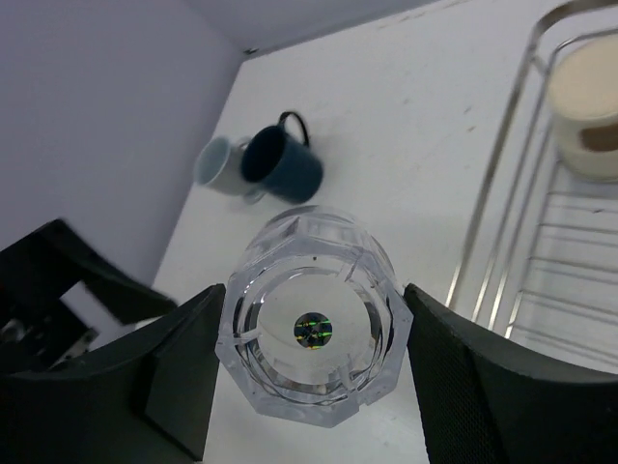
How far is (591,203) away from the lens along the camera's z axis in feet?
1.047

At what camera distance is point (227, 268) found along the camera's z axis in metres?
0.617

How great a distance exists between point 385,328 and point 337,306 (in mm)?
18

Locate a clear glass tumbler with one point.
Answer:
(311, 329)

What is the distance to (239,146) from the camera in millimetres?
561

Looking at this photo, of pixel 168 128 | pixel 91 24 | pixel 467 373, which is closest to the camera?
pixel 467 373

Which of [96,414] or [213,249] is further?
[213,249]

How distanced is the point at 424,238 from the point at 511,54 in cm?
22.7

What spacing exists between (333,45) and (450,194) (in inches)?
14.99

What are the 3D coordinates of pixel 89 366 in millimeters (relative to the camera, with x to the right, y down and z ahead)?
(-40, 23, 66)

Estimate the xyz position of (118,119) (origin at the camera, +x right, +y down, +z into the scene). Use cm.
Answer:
(-37.4, -22.3, 70.9)

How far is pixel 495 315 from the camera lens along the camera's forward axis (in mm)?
336

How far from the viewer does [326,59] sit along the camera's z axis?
63.8 cm

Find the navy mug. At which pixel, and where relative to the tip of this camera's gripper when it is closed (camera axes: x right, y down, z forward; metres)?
[282,164], offset (-0.042, -0.111, 0.335)

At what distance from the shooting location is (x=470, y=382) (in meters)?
0.077

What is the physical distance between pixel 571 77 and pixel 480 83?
190 millimetres

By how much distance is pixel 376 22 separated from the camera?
0.588 metres

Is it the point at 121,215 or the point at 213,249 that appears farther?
the point at 121,215

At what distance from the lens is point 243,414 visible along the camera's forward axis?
1.604 feet

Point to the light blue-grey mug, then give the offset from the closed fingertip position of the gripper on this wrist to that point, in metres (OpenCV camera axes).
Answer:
[217, 164], offset (-0.154, -0.133, 0.446)
